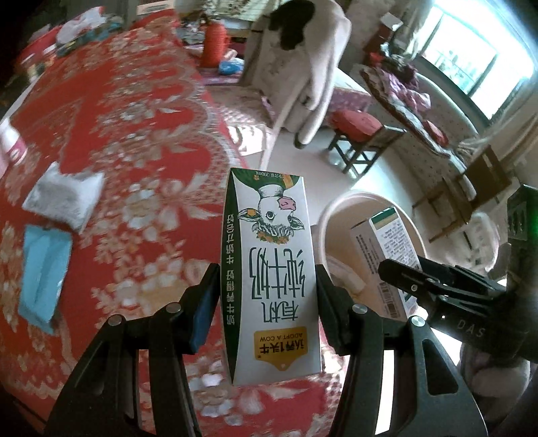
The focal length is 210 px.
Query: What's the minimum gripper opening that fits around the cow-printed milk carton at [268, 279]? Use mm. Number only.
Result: 47
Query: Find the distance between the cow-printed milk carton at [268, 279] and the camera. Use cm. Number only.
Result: 9.6
